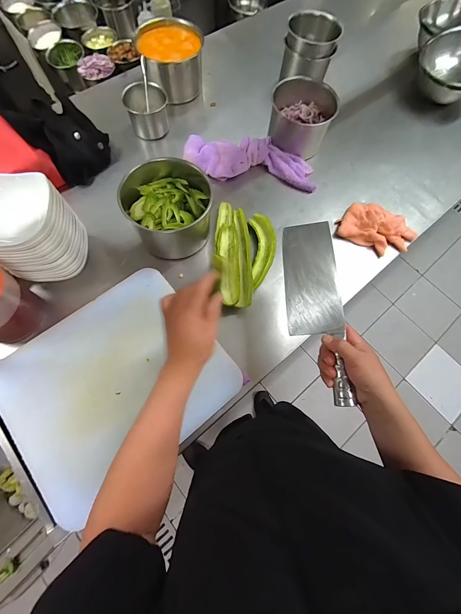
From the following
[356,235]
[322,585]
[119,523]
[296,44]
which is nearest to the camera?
[322,585]

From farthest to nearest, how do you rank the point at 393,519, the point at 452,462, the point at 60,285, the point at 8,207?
the point at 452,462 > the point at 60,285 > the point at 8,207 > the point at 393,519

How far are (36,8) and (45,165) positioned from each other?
82.8cm

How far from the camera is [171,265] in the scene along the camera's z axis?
0.65m

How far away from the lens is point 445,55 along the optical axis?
2.747ft

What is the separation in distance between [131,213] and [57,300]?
264 mm

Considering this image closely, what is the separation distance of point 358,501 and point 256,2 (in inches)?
96.24

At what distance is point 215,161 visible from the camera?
0.70 meters

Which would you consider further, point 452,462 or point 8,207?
point 452,462

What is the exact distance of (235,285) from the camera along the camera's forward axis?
0.58m

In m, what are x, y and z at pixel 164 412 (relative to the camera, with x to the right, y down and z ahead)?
(-0.087, 0.140, 0.339)

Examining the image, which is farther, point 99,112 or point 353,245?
point 99,112

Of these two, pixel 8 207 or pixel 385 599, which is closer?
pixel 385 599

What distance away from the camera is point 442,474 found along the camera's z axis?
352 mm

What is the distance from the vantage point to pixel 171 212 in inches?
23.67

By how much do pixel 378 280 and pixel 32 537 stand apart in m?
1.74

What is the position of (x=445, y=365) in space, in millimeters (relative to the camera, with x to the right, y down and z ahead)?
(1169, 319, 1421)

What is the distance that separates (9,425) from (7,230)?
0.35 meters

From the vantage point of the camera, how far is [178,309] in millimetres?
372

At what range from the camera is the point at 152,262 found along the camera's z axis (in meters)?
0.66

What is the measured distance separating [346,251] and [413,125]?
21.13 inches

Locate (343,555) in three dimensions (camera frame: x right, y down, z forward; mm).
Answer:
(86, 188, 194)

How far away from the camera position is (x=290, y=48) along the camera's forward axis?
77.2 cm
